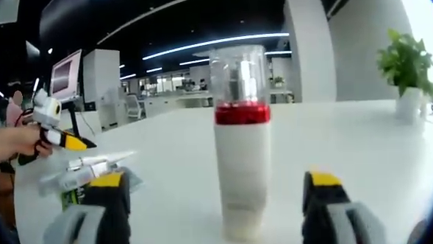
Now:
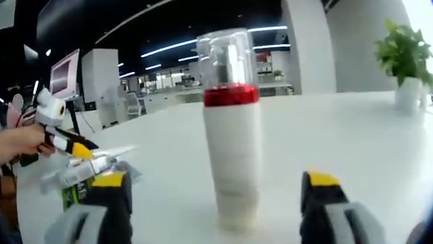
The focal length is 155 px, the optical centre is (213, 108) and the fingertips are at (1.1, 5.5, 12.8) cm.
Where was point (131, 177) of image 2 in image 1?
[131, 181]
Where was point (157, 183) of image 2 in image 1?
[158, 190]
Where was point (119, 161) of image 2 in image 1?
[119, 166]
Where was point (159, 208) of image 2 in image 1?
[159, 217]
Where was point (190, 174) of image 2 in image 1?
[193, 182]
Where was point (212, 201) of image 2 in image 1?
[216, 212]
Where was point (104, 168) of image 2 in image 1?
[104, 173]
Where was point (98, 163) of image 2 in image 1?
[99, 168]
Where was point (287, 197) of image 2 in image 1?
[292, 208]
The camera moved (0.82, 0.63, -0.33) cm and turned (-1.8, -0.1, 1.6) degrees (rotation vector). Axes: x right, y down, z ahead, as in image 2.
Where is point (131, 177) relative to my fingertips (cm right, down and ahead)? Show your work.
Same point in image 1: (131, 181)
Lens distortion: too large to triangulate
Depth ≈ 21.3 cm
Right of the camera ≈ -13.7 cm
Down from the camera ≈ 11.5 cm
From the fingertips = (right, down, depth) - fingertips = (-13.7, 11.5, 21.3) - (1.1, 5.5, 12.8) = (-14.8, 6.0, 8.5) cm
Between the fingers? no
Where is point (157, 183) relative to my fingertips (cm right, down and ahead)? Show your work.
Same point in image 1: (158, 190)
Lens distortion: too large to triangulate
Depth ≈ 20.6 cm
Right of the camera ≈ -8.6 cm
Down from the camera ≈ 11.5 cm
From the fingertips = (right, down, depth) - fingertips = (-8.6, 11.5, 20.6) - (1.1, 5.5, 12.8) = (-9.7, 6.0, 7.8) cm
Between the fingers? no
